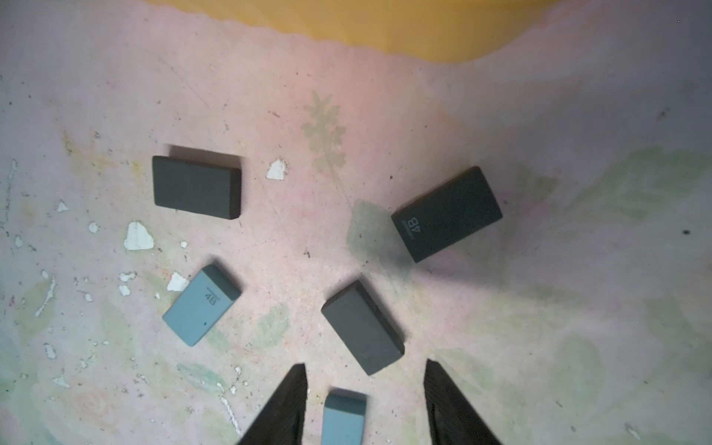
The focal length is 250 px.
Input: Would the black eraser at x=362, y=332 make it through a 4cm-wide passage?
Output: yes
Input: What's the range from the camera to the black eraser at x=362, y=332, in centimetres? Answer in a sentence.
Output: The black eraser at x=362, y=332 is at a depth of 13.4cm.
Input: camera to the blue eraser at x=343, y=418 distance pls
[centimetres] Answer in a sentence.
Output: The estimated depth of the blue eraser at x=343, y=418 from the camera is 14.7cm.
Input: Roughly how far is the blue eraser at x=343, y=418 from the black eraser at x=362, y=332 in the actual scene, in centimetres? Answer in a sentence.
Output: The direct distance between the blue eraser at x=343, y=418 and the black eraser at x=362, y=332 works out to 5.4cm.
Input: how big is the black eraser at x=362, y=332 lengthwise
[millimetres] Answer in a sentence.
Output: The estimated length of the black eraser at x=362, y=332 is 46mm.
